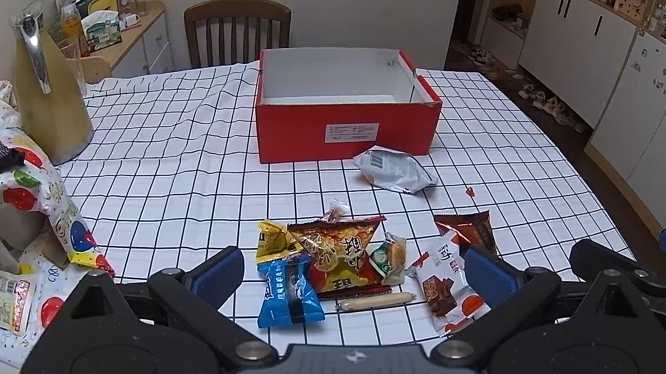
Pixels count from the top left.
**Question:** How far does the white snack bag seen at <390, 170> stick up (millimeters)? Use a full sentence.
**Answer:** The white snack bag seen at <390, 170> stands 35 millimetres high.

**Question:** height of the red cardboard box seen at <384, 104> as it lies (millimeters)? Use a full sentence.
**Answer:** In this pose, the height of the red cardboard box seen at <384, 104> is 106 millimetres.

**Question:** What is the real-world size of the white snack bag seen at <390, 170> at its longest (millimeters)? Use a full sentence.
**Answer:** The longest side of the white snack bag seen at <390, 170> is approximately 125 millimetres.

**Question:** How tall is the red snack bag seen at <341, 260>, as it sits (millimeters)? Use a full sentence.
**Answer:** As it sits, the red snack bag seen at <341, 260> is 72 millimetres tall.

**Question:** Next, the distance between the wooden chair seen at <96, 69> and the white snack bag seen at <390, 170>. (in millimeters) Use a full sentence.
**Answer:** The distance of the wooden chair seen at <96, 69> from the white snack bag seen at <390, 170> is about 774 millimetres.

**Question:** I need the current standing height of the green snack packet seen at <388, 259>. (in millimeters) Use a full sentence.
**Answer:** In this pose, the height of the green snack packet seen at <388, 259> is 41 millimetres.

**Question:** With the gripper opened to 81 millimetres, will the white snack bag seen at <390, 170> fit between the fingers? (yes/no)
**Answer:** yes

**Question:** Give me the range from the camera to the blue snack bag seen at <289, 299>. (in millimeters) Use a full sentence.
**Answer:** From the viewpoint of this photo, the blue snack bag seen at <289, 299> is 323 millimetres away.

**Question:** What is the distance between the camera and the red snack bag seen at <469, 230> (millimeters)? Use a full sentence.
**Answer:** From the viewpoint of this photo, the red snack bag seen at <469, 230> is 387 millimetres away.

